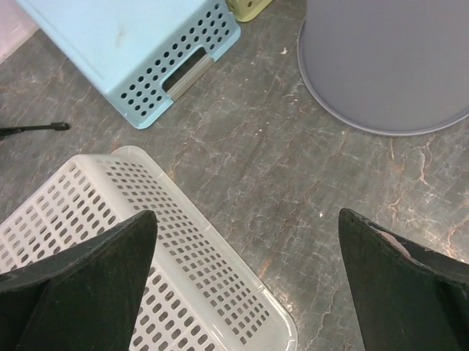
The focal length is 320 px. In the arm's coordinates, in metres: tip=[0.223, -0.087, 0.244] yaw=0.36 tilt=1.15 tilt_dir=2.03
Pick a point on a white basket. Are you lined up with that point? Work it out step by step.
White basket: at (211, 310)
Where the gripper would land, going straight down: (290, 241)
Error right in the image ~ -0.064 m
Error up in the image ~ -0.064 m
Image right, in the arm's axes = (cos(yaw), sin(yaw)) = (cos(0.36), sin(0.36)) = (0.936, 0.352)
Image up, in the arm's axes = (-sin(yaw), cos(yaw)) = (-0.352, 0.936)
Move = error right * image right + error up * image up = -0.064 * (0.936, 0.352) + (-0.064) * (-0.352, 0.936) = (-0.037, -0.082) m
Goal = tip + move = (0.223, -0.087) + (-0.037, -0.082) = (0.186, -0.169) m
Distance to move = sqrt((-0.037)**2 + (-0.082)**2) = 0.090 m
Lined up (within 0.02 m)? 0.090 >= 0.02, so no
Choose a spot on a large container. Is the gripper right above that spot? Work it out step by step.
Large container: at (403, 60)
Where the gripper would land, going straight down: (290, 241)
Error right in the image ~ 0.112 m
Error up in the image ~ 0.139 m
Image right, in the arm's axes = (cos(yaw), sin(yaw)) = (cos(0.36), sin(0.36)) = (0.936, 0.352)
Image up, in the arm's axes = (-sin(yaw), cos(yaw)) = (-0.352, 0.936)
Move = error right * image right + error up * image up = 0.112 * (0.936, 0.352) + 0.139 * (-0.352, 0.936) = (0.056, 0.170) m
Goal = tip + move = (0.223, -0.087) + (0.056, 0.170) = (0.279, 0.083) m
Distance to move = sqrt(0.056**2 + 0.170**2) = 0.179 m
Lined up (within 0.02 m)? 0.179 >= 0.02, so no
